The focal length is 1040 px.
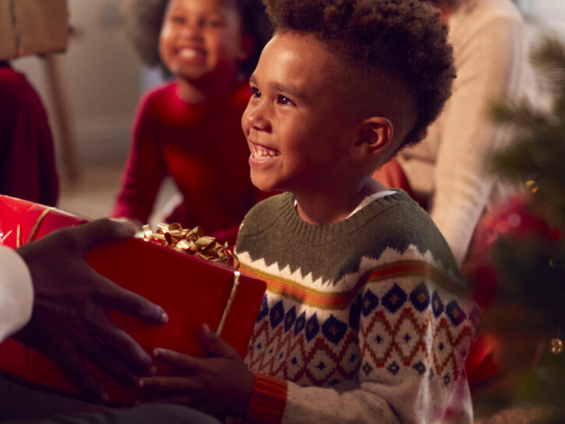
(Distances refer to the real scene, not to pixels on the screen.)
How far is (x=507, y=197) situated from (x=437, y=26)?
281 mm

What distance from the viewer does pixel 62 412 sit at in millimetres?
1005

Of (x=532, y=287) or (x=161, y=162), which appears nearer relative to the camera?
(x=532, y=287)

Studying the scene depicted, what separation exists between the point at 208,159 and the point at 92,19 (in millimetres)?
2276

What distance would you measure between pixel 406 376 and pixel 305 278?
157 mm

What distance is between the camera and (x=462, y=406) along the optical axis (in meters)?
1.08

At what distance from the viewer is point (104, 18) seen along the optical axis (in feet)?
13.7

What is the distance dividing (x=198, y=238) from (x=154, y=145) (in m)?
1.01

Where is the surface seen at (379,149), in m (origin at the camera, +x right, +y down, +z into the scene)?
(0.10, -0.07, 1.13)

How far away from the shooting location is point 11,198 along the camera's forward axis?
1.02 meters

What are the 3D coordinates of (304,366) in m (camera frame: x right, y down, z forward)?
(0.02, 0.16, 1.10)

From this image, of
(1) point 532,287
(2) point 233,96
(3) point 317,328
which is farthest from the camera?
(2) point 233,96

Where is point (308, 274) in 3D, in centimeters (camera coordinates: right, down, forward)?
(3, 7, 111)

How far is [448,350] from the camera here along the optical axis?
1.06 meters

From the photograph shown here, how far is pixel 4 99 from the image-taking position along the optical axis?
180 cm

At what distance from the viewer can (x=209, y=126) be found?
6.79ft

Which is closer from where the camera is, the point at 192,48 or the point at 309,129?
the point at 309,129

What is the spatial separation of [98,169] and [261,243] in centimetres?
290

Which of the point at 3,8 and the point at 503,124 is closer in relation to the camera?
the point at 503,124

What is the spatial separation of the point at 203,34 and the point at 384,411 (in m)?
1.21

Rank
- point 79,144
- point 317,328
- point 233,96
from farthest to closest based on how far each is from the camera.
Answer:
point 79,144 > point 233,96 > point 317,328

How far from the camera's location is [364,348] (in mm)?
1046

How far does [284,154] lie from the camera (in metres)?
1.12
